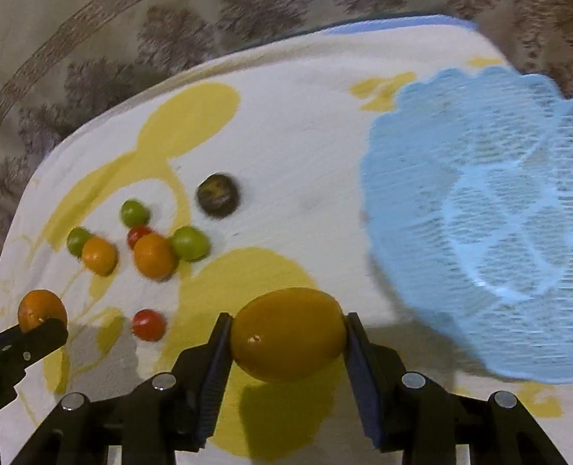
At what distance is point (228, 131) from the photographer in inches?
12.47

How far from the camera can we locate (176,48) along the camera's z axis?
0.433 m

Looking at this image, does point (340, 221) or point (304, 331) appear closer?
point (304, 331)

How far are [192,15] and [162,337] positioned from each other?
439mm

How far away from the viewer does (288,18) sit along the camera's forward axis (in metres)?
0.391

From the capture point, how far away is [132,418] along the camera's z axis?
0.197ft

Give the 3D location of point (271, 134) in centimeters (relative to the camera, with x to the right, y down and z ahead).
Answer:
(-1.4, -9.4, 29.2)

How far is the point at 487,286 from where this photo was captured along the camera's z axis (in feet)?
0.553

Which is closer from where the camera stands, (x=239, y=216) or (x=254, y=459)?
(x=254, y=459)

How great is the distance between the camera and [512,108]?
0.186 metres

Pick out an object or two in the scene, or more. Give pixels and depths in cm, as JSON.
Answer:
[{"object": "towel", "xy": [300, 154], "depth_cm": 26.7}, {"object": "oval orange fruit", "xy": [288, 341], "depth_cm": 9.8}, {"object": "basket", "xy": [515, 225], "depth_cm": 17.6}]

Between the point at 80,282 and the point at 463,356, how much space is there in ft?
1.195

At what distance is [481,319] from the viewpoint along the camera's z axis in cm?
15.1

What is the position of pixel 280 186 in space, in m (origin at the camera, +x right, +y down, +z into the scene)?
(-0.005, -0.038, 0.260)

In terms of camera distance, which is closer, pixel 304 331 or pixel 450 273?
pixel 304 331

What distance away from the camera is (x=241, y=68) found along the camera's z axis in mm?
371

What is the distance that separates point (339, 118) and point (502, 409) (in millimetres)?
257

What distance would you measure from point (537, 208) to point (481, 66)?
169mm
